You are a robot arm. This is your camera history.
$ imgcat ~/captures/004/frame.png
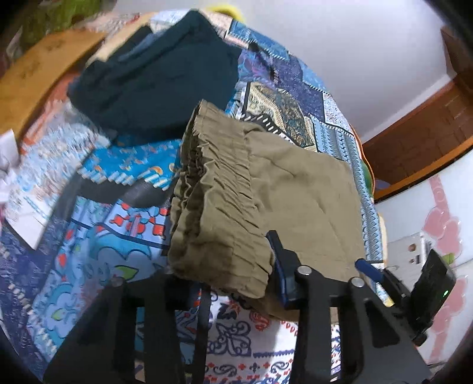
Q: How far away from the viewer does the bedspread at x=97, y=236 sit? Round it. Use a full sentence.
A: The distance from the camera to the bedspread at x=97, y=236 is 11 cm.
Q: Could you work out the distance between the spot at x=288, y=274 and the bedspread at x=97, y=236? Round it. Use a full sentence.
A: The distance of the spot at x=288, y=274 from the bedspread at x=97, y=236 is about 14 cm.
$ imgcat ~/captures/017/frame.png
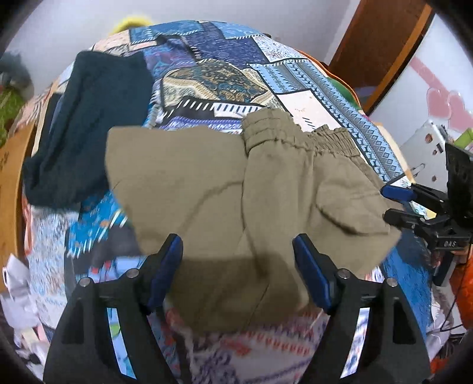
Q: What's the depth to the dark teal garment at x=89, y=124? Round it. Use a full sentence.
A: From the viewpoint of this photo, the dark teal garment at x=89, y=124 is 21 cm away.
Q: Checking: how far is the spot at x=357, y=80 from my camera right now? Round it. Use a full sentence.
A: Measured from the camera, the spot at x=357, y=80 is 141 cm away.
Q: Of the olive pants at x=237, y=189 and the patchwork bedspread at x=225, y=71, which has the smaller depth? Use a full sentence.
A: Comparing the olive pants at x=237, y=189 and the patchwork bedspread at x=225, y=71, the smaller distance from the camera belongs to the olive pants.
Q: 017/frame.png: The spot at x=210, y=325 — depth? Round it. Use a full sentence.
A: The spot at x=210, y=325 has a depth from the camera of 8 cm.
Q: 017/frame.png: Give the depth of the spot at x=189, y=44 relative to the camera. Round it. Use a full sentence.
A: From the look of it, the spot at x=189, y=44 is 38 cm from the camera.
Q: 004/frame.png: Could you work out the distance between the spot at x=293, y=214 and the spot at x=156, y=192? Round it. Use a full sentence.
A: The straight-line distance between the spot at x=293, y=214 and the spot at x=156, y=192 is 12 cm.
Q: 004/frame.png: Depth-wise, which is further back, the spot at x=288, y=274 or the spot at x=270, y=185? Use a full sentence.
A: Between the spot at x=288, y=274 and the spot at x=270, y=185, the more distant from the lens is the spot at x=270, y=185.
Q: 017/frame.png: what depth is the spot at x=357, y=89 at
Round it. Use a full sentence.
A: From where the picture was taken, the spot at x=357, y=89 is about 124 cm away.
